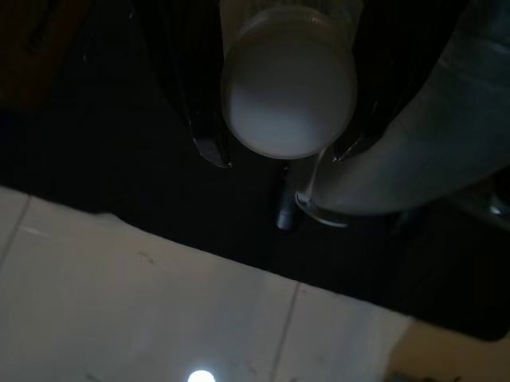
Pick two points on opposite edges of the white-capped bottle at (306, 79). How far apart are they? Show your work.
True size ~ 3.3 cm
Edges: (221, 79), (355, 79)
Size in pixels = 355 - 221 = 134 px
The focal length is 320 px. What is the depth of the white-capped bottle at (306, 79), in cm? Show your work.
Distance from the camera = focal length * true size / size in pixels = 320 * 3.3 / 134 = 7.9 cm
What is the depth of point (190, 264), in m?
0.554
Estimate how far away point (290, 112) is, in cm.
8.1
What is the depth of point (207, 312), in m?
0.549
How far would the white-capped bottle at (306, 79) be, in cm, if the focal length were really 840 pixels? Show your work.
Distance from the camera = focal length * true size / size in pixels = 840 * 3.3 / 134 = 20.7 cm
